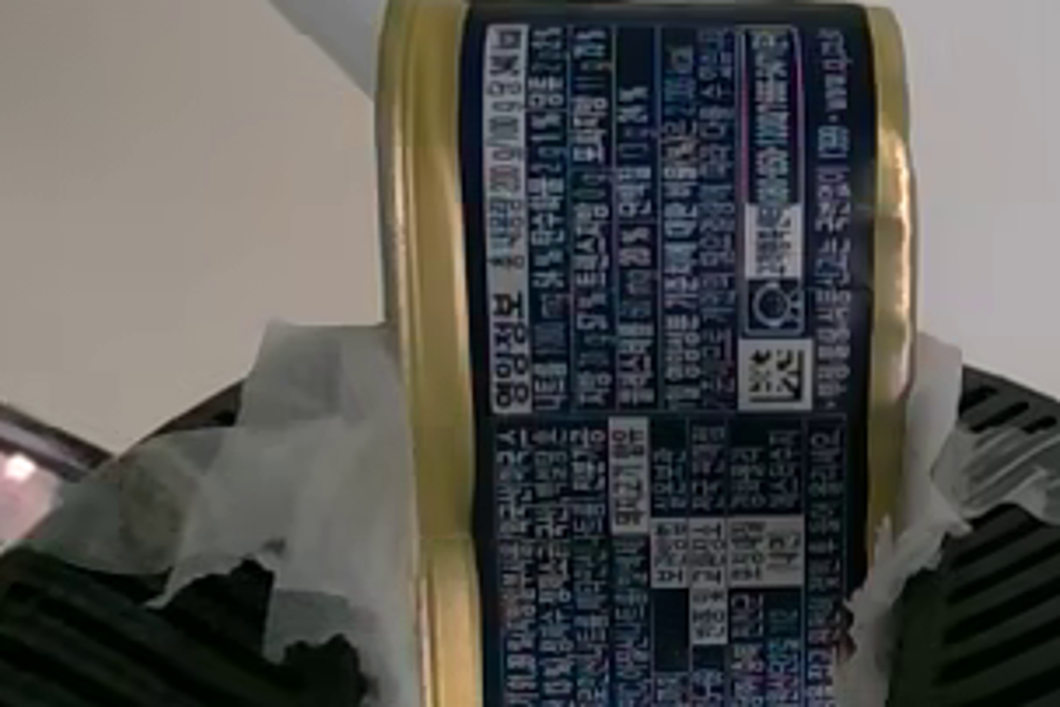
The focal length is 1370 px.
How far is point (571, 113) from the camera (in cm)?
11.3
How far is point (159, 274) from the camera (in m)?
0.485
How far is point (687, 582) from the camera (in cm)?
11.9
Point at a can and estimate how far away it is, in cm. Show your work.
Position in the image: (645, 204)
Edges: (415, 441), (901, 420)
Span in pixels = sqrt((901 - 415)**2 + (441 - 420)**2) = 486 px
Actual span ~ 4.1 cm
Distance = focal length * actual span / span in pixels = 1370 * 4.1 / 486 = 11.6 cm
